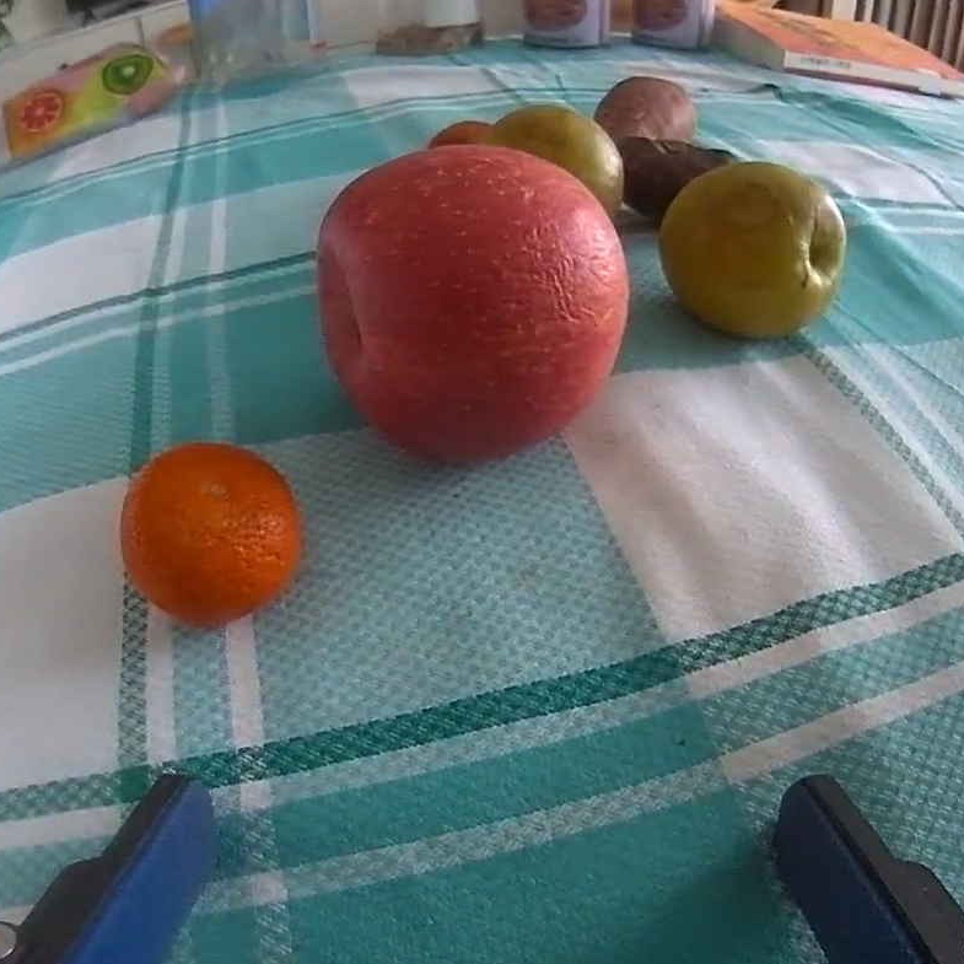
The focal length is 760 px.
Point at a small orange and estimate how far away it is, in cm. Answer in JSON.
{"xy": [211, 533], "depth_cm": 12.5}
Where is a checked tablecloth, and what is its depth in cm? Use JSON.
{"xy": [620, 650], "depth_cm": 13.5}
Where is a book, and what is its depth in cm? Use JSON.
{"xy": [841, 54], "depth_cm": 41.9}
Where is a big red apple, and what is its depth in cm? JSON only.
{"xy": [473, 300], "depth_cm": 12.4}
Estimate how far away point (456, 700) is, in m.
0.13
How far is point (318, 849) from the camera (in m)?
0.11
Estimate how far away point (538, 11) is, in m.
0.43
